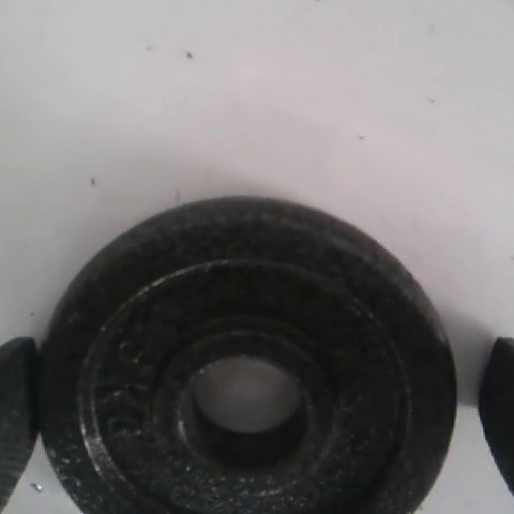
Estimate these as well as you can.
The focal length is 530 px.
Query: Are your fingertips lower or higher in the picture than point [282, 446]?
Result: higher
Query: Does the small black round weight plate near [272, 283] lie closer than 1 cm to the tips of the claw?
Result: nope
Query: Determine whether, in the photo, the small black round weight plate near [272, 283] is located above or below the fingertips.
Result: above
